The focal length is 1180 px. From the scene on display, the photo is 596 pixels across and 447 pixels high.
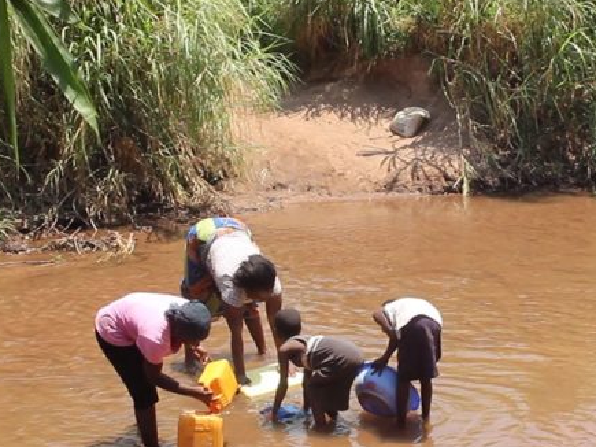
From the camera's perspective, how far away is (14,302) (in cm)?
812

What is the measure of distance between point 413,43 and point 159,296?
7.64m

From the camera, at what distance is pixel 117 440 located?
5.68 metres

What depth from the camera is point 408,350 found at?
545cm

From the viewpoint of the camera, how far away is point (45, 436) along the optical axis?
5.74 m

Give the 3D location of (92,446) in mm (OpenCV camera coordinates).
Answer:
(-977, 1060, 5619)

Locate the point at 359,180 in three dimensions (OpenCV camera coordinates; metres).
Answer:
(0.61, -0.43, 11.64)

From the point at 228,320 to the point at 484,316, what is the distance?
2001 mm

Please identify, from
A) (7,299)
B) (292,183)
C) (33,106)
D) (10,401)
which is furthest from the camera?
(292,183)

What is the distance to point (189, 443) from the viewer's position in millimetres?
5234

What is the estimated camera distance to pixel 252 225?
1030cm

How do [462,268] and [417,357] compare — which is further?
[462,268]

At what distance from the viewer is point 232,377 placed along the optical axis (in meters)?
5.70

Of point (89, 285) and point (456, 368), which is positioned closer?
point (456, 368)

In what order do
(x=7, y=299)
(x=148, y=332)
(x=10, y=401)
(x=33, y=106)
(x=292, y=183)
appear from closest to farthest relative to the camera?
(x=148, y=332) → (x=10, y=401) → (x=7, y=299) → (x=33, y=106) → (x=292, y=183)

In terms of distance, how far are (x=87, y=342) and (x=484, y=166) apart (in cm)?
549

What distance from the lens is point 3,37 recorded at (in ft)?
11.6

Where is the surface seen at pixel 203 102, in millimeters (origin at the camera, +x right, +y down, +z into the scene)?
(-795, -1020, 9952)

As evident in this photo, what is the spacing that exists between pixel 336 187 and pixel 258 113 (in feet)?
3.44

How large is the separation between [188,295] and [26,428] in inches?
47.0

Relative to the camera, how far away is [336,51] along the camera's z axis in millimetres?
12828

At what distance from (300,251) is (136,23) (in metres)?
2.39

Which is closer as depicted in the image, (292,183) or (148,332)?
(148,332)
